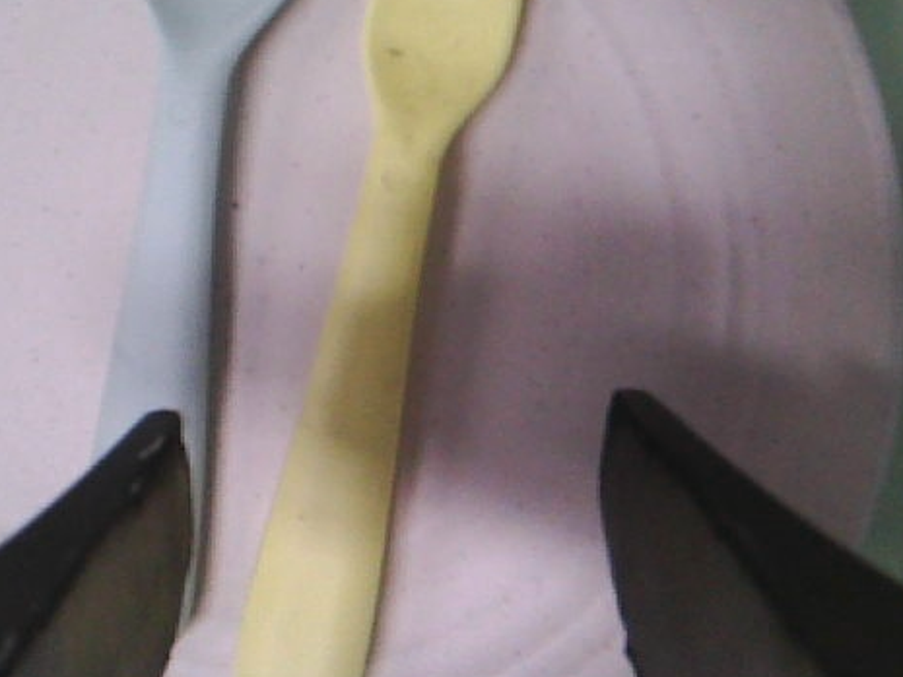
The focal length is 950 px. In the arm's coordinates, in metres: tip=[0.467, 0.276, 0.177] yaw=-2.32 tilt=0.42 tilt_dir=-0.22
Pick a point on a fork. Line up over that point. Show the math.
Fork: pixel (397, 257)
Going straight down, the gripper lands at: (470, 405)
Gap right in the picture ≈ -0.010 m
Gap up in the picture ≈ 0.025 m
Picture right, in the arm's axes = (cos(yaw), sin(yaw)) = (cos(-2.32), sin(-2.32)) = (-0.681, -0.732)
Picture up, in the arm's axes = (-sin(yaw), cos(yaw)) = (0.732, -0.681)
Move = gap right × picture right + gap up × picture up = -0.010 × (-0.681, -0.732) + 0.025 × (0.732, -0.681) = (0.025, -0.010) m
New position = tip + move = (0.467, 0.276) + (0.025, -0.010) = (0.492, 0.266) m
Length of the move = √(0.025² + (-0.010)²) = 0.027 m
Lined up to begin with (within 0.02 m)? 0.027 ≥ 0.02, so no
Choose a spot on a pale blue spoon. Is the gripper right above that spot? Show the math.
Pale blue spoon: pixel (206, 63)
Going straight down, the gripper lands at: (470, 405)
Gap right in the picture ≈ -0.040 m
Gap up in the picture ≈ 0.057 m
Picture right, in the arm's axes = (cos(yaw), sin(yaw)) = (cos(-2.32), sin(-2.32)) = (-0.681, -0.732)
Picture up, in the arm's axes = (-sin(yaw), cos(yaw)) = (0.732, -0.681)
Move = gap right × picture right + gap up × picture up = -0.040 × (-0.681, -0.732) + 0.057 × (0.732, -0.681) = (0.069, -0.010) m
New position = tip + move = (0.467, 0.276) + (0.069, -0.010) = (0.536, 0.266) m
Length of the move = √(0.069² + (-0.010)²) = 0.070 m
Lined up (within 0.02 m)? 0.070 ≥ 0.02, so no
